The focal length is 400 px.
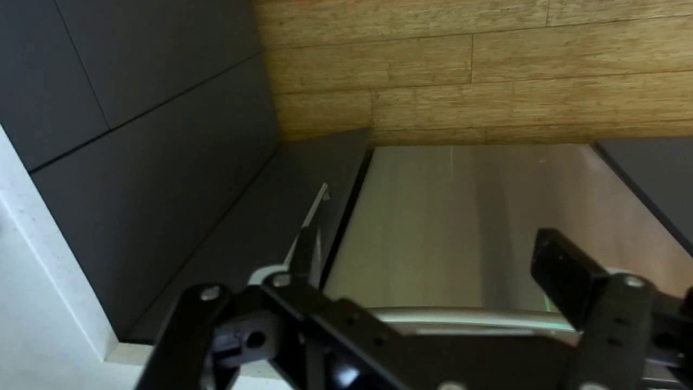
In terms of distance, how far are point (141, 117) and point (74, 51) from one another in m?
0.139

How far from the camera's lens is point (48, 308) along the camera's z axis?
1.654 feet

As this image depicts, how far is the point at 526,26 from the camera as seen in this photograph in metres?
1.048

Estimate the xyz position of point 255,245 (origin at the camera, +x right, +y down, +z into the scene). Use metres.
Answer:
(-0.175, 0.091, 0.741)

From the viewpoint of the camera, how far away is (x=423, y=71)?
3.814 ft

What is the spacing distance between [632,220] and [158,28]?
92.7 centimetres

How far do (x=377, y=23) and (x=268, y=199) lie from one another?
60.2 cm

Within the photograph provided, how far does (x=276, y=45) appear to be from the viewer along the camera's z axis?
1.214 metres

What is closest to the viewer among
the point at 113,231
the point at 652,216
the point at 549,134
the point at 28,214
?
the point at 28,214

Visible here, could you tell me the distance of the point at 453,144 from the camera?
4.115 feet

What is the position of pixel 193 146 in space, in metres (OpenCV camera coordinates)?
(-0.308, -0.099, 0.783)

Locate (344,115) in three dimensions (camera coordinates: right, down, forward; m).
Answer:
(-0.016, -0.264, 1.286)

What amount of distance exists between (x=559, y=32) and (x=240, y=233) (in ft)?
3.114

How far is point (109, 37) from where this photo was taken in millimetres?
594

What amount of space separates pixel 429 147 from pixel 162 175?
73.8cm

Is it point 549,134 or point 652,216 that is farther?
point 549,134

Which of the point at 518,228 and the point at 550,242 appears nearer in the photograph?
the point at 550,242

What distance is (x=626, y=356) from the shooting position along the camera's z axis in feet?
0.262

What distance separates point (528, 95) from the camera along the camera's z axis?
1.132 m

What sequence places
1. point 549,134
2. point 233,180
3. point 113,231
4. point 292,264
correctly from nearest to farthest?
1. point 292,264
2. point 113,231
3. point 233,180
4. point 549,134

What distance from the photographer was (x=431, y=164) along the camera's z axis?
105.1 centimetres

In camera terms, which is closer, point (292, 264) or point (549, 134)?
point (292, 264)

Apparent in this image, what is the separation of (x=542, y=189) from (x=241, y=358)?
0.887 metres
